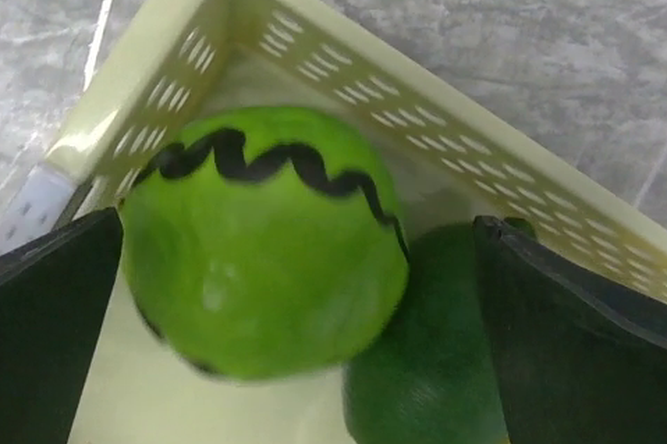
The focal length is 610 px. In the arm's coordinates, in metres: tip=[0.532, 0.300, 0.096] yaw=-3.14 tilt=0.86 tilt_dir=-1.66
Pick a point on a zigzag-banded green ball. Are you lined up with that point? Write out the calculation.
Zigzag-banded green ball: pixel (265, 263)
Where the gripper would land if lowered vertically: (291, 224)
Gap right in the picture ~ -0.007 m
Gap up in the picture ~ -0.007 m
Picture right, in the arm's axes = (cos(yaw), sin(yaw)) = (cos(-3.14), sin(-3.14)) = (-1.000, -0.002)
Picture up, in the arm's axes = (-sin(yaw), cos(yaw)) = (0.002, -1.000)
Move = gap right * picture right + gap up * picture up = -0.007 * (-1.000, -0.002) + (-0.007) * (0.002, -1.000) = (0.007, 0.007) m
New position = tip + move = (0.532, 0.300) + (0.007, 0.007) = (0.539, 0.307) m
Length of the move = sqrt(0.007**2 + 0.007**2) = 0.010 m
Lined up (within 0.02 m)? 0.010 < 0.02, so yes
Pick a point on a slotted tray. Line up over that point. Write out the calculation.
Slotted tray: pixel (493, 152)
Where the gripper would land if lowered vertically: (291, 224)
Gap right in the picture ~ 0.055 m
Gap up in the picture ~ 0.018 m
Picture right, in the arm's axes = (cos(yaw), sin(yaw)) = (cos(-3.14), sin(-3.14)) = (-1.000, -0.002)
Picture up, in the arm's axes = (-sin(yaw), cos(yaw)) = (0.002, -1.000)
Move = gap right * picture right + gap up * picture up = 0.055 * (-1.000, -0.002) + 0.018 * (0.002, -1.000) = (-0.055, -0.018) m
New position = tip + move = (0.532, 0.300) + (-0.055, -0.018) = (0.477, 0.282) m
Length of the move = sqrt((-0.055)**2 + (-0.018)**2) = 0.058 m
Already lined up (within 0.02 m)? 0.058 >= 0.02, so no
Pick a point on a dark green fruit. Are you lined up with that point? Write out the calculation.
Dark green fruit: pixel (424, 402)
Where the gripper would land if lowered vertically: (291, 224)
Gap right in the picture ~ 0.040 m
Gap up in the picture ~ -0.055 m
Picture right, in the arm's axes = (cos(yaw), sin(yaw)) = (cos(-3.14), sin(-3.14)) = (-1.000, -0.002)
Picture up, in the arm's axes = (-sin(yaw), cos(yaw)) = (0.002, -1.000)
Move = gap right * picture right + gap up * picture up = 0.040 * (-1.000, -0.002) + (-0.055) * (0.002, -1.000) = (-0.040, 0.055) m
New position = tip + move = (0.532, 0.300) + (-0.040, 0.055) = (0.492, 0.355) m
Length of the move = sqrt((-0.040)**2 + 0.055**2) = 0.068 m
Lined up (within 0.02 m)? 0.068 >= 0.02, so no
